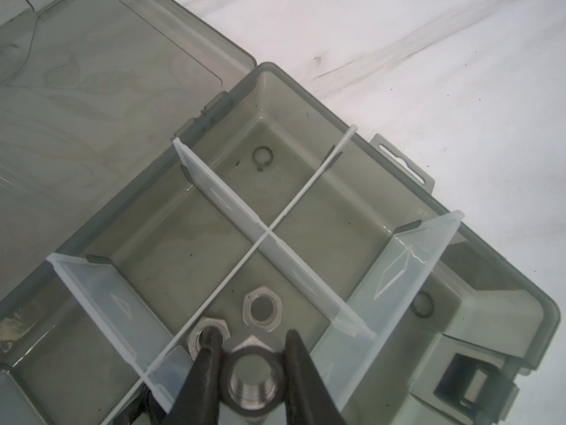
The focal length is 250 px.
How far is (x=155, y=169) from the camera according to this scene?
0.126 meters

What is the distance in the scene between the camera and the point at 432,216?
15.0 cm

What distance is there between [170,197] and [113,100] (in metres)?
0.086

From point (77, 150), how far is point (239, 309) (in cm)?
15.1

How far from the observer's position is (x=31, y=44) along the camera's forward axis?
172 mm

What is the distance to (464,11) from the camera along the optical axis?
25.4cm

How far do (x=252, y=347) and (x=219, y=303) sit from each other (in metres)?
0.080

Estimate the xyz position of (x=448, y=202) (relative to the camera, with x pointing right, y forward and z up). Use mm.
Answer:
(121, 204, 7)

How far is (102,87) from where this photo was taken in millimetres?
173

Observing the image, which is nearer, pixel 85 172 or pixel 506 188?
pixel 85 172

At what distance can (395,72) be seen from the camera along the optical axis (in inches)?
8.86

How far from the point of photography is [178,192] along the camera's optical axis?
6.49 inches

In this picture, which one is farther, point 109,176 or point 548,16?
point 548,16

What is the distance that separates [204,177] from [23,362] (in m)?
0.144

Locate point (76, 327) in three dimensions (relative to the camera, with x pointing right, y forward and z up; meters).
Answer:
(-0.122, 0.140, -0.064)

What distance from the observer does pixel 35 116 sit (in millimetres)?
161

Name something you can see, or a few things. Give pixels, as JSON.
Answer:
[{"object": "silver hex nut", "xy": [253, 385]}, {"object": "clear dividers", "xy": [229, 200]}]

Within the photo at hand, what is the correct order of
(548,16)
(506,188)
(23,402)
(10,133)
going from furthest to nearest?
(548,16) → (506,188) → (10,133) → (23,402)
